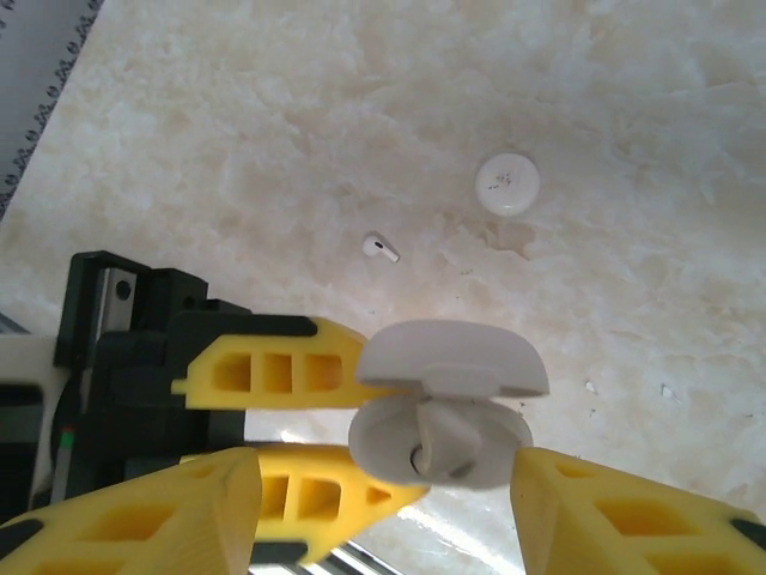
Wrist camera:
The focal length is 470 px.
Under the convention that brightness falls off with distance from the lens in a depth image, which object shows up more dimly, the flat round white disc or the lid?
The flat round white disc
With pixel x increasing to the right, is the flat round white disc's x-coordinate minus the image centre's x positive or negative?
Positive
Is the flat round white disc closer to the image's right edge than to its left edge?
Yes
